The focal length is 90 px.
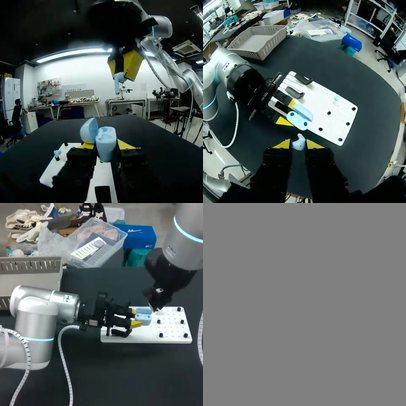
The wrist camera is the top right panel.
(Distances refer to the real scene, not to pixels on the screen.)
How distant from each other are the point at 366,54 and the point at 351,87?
75.55 inches

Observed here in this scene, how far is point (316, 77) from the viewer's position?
338 millimetres

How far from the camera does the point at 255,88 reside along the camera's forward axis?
171 mm

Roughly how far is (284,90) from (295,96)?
52mm

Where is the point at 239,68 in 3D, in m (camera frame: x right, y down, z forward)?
(-0.110, -0.059, 0.118)

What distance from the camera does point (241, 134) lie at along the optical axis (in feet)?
0.897

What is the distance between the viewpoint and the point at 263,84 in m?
0.184

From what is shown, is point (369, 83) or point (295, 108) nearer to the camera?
point (295, 108)

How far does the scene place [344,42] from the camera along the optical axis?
97.1 centimetres

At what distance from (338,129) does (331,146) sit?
0.064 metres

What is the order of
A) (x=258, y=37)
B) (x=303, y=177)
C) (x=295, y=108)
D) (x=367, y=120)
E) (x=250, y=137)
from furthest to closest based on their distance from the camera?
(x=258, y=37) > (x=367, y=120) > (x=250, y=137) > (x=303, y=177) > (x=295, y=108)

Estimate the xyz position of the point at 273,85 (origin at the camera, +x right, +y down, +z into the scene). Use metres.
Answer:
(-0.068, -0.037, 0.189)

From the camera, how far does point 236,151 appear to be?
0.252 m

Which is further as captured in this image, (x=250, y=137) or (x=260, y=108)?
(x=250, y=137)

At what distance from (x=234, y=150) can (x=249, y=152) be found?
3.73 inches

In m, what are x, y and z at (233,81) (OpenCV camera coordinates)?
(-0.116, -0.035, 0.111)

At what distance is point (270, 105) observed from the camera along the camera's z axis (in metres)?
0.298

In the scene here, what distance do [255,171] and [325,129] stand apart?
0.326 m

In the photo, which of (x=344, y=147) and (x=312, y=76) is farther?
(x=312, y=76)

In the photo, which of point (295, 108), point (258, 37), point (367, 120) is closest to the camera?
point (295, 108)

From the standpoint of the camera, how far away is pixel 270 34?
428 millimetres

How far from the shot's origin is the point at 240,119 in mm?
290

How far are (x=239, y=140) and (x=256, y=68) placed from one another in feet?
1.079
